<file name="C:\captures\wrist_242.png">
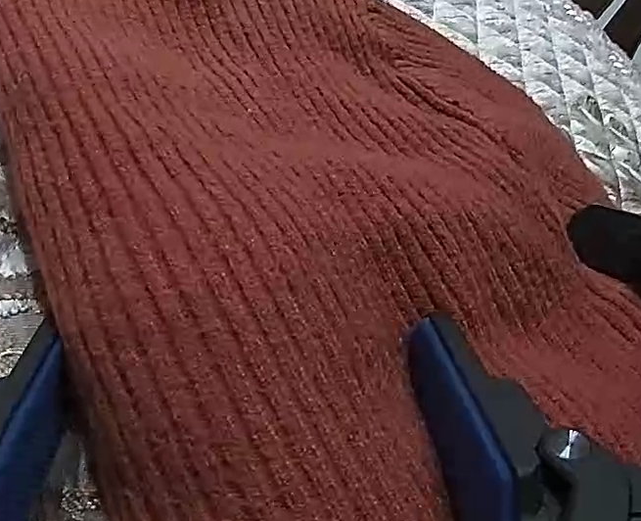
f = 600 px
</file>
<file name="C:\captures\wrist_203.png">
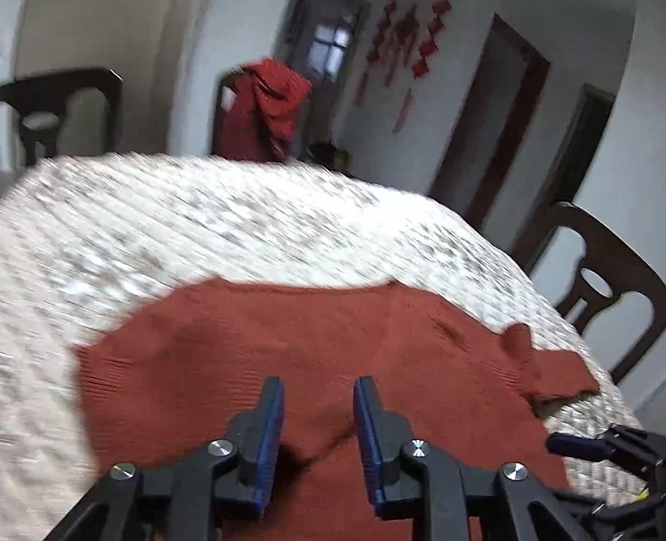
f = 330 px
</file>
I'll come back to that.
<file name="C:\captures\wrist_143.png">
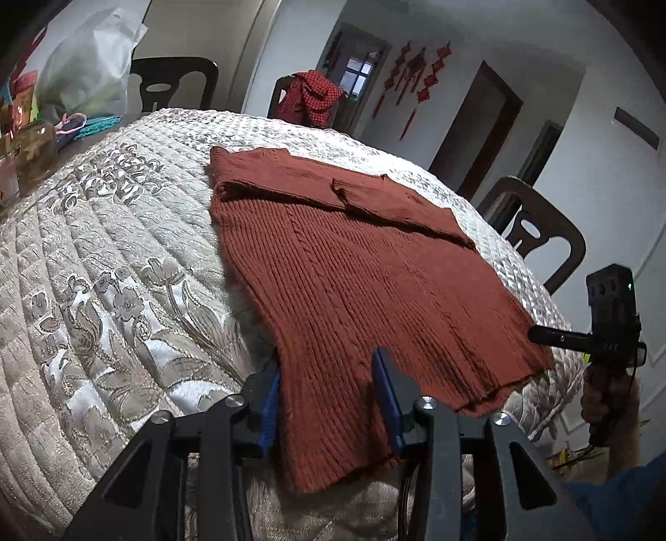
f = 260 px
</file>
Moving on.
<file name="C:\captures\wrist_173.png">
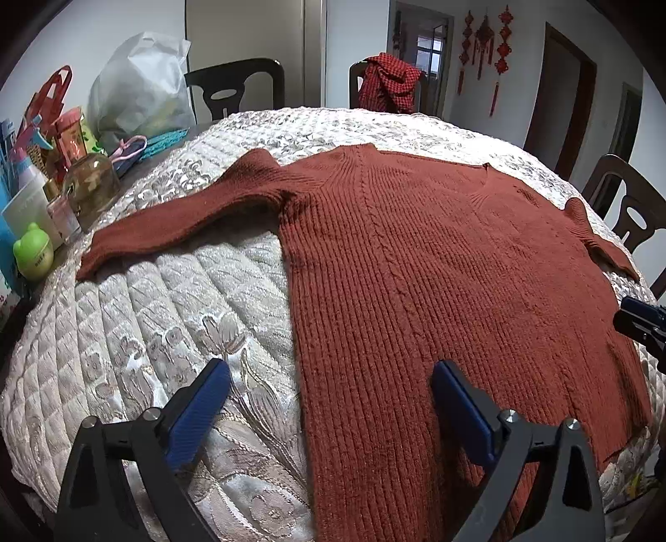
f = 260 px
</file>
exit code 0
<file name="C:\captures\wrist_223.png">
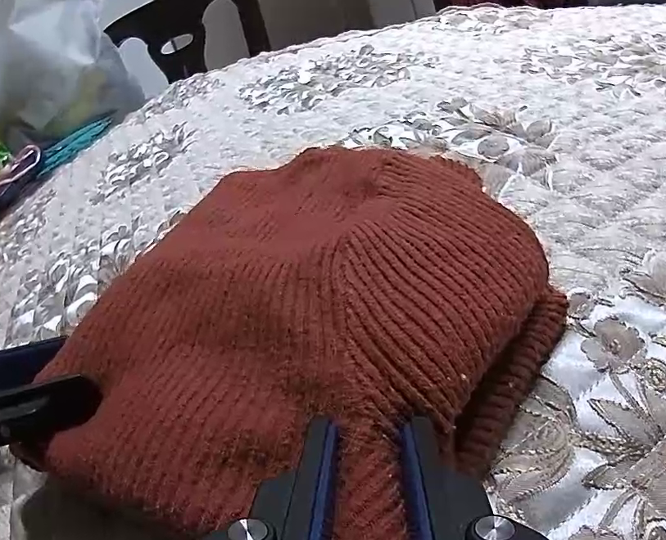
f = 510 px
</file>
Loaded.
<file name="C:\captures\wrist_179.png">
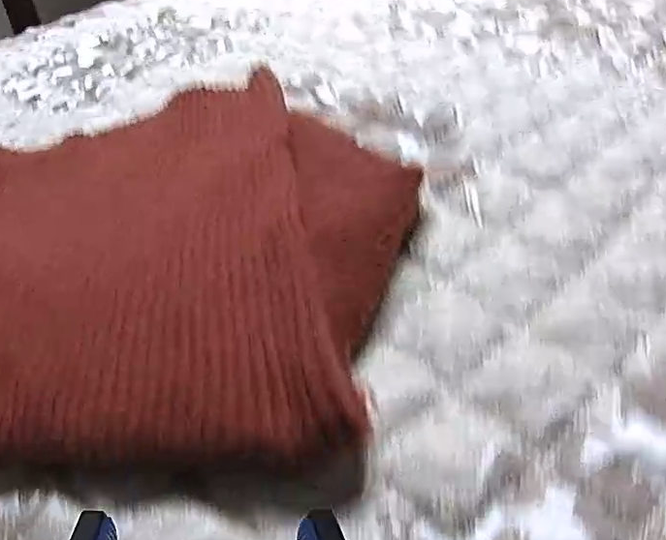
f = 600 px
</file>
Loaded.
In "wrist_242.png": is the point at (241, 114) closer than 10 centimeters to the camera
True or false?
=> False.
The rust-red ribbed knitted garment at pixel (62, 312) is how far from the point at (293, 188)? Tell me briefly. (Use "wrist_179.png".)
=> Estimated: 8.7 centimeters.
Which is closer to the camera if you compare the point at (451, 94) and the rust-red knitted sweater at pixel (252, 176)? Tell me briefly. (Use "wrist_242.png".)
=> The rust-red knitted sweater at pixel (252, 176), it seems.
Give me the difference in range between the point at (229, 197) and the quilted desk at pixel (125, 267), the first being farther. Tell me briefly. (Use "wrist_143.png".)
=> About 7.9 centimeters further away.
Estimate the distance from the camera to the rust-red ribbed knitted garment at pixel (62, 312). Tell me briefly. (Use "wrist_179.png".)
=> Approximately 16.9 centimeters.
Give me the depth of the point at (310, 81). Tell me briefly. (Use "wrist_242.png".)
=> Depth: 16.1 centimeters.
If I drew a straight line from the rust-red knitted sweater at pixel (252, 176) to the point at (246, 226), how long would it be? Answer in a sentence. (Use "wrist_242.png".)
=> My estimate is 1.4 centimeters.
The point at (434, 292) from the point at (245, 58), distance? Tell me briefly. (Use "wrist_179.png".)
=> 24.5 centimeters
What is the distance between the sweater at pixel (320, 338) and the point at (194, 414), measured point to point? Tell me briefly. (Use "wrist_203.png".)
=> 12.4 centimeters or so.
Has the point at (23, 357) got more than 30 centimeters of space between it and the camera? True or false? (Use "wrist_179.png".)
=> False.
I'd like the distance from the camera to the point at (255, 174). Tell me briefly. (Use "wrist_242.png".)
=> Maybe 12.4 centimeters.
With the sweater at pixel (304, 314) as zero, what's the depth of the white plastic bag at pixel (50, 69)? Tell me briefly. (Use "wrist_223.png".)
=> 67.4 centimeters more distance.
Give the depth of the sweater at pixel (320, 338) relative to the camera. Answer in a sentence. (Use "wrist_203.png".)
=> That's 26.6 centimeters.
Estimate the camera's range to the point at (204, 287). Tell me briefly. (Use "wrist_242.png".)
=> 10.6 centimeters.
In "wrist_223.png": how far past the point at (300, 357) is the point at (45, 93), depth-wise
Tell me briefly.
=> Roughly 70.0 centimeters.
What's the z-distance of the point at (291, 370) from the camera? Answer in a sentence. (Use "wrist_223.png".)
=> It's roughly 14.2 centimeters from the lens.
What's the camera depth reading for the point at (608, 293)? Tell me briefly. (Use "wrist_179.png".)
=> About 16.8 centimeters.
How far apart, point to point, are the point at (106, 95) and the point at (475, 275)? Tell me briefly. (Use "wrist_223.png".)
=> Approximately 97.5 centimeters.
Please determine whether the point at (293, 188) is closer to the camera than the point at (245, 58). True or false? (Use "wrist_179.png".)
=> True.
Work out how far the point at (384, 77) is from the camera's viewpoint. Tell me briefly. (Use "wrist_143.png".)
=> Looks like 265.6 centimeters.
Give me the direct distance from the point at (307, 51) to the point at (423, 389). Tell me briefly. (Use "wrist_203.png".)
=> About 383.1 centimeters.
